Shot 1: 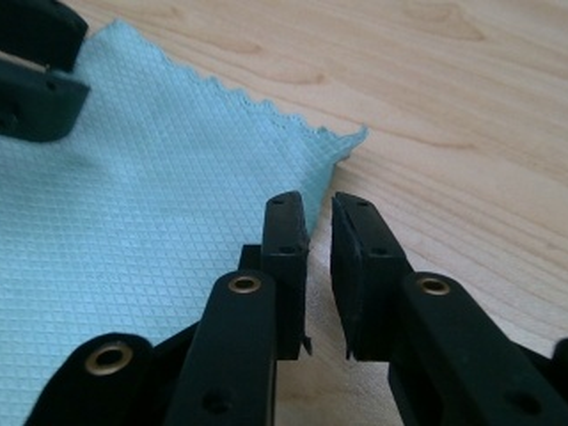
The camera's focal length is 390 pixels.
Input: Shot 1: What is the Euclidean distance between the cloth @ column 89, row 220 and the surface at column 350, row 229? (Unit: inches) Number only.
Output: 3.1
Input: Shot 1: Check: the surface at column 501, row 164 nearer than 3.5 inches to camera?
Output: No.
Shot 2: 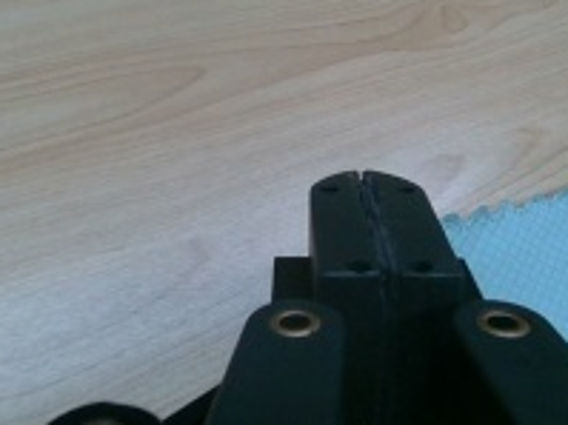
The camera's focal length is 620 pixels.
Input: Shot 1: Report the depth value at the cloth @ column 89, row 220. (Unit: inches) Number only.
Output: 4.5
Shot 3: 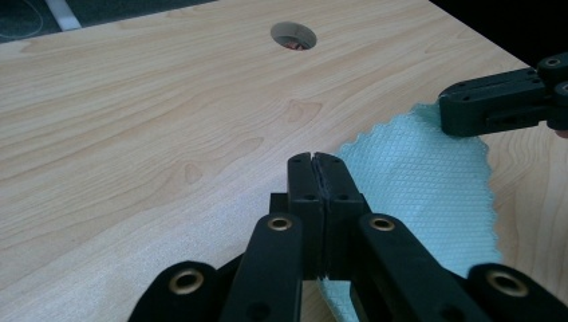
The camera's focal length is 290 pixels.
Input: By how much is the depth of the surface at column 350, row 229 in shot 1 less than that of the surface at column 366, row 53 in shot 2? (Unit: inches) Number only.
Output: 5.7
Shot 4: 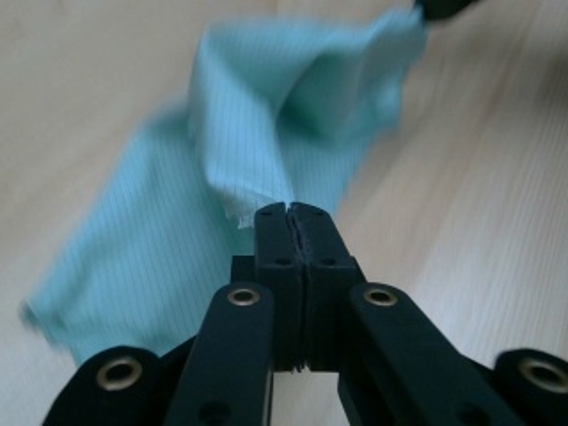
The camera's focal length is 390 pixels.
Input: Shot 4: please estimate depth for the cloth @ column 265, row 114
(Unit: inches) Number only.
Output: 6.2
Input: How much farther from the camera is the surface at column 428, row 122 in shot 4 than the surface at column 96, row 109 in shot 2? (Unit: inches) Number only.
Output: 1.6
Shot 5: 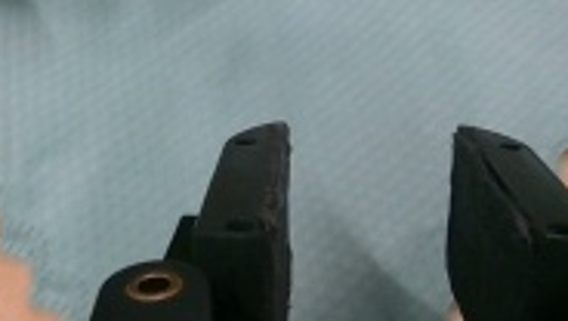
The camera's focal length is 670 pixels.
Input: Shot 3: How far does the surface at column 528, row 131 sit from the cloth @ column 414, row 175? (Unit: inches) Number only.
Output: 8.9
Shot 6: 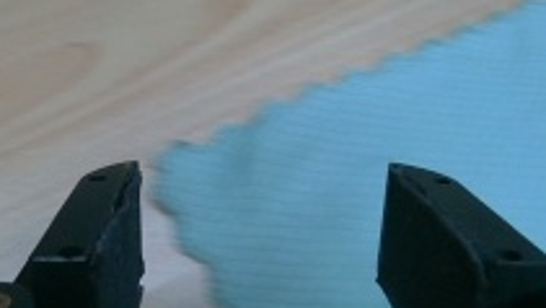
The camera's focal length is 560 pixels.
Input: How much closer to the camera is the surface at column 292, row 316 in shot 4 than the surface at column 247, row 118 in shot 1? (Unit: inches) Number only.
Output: 2.4
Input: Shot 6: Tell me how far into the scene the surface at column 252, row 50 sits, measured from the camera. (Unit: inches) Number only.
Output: 6.4
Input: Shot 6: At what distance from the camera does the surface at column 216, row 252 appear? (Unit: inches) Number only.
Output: 5.0
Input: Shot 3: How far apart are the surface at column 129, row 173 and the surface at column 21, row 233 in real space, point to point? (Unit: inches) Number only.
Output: 2.4
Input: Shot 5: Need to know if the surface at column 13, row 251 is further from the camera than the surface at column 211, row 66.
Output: No.
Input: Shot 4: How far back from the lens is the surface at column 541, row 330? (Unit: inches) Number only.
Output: 6.9
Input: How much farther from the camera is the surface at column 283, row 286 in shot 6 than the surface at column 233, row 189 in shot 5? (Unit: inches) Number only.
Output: 1.8
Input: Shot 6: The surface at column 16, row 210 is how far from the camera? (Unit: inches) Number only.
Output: 4.9
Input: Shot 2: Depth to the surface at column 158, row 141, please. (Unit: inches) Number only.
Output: 7.6
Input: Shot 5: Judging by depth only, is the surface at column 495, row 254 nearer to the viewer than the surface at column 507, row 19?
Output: Yes.
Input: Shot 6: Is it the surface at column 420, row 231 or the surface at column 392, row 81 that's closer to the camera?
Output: surface at column 420, row 231
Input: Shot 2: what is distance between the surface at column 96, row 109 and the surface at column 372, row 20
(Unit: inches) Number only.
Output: 4.3
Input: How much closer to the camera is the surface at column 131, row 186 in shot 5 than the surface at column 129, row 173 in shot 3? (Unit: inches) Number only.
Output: 1.9
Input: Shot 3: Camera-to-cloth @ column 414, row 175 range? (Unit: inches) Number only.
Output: 6.1
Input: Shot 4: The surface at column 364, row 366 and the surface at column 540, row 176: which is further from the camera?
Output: surface at column 540, row 176
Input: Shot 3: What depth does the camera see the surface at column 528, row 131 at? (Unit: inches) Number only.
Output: 11.4
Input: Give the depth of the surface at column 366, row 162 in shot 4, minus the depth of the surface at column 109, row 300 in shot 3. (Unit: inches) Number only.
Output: 2.5
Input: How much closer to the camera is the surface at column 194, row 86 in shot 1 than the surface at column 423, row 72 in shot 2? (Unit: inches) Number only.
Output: 3.1
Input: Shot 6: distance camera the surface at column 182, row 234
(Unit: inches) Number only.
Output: 5.0
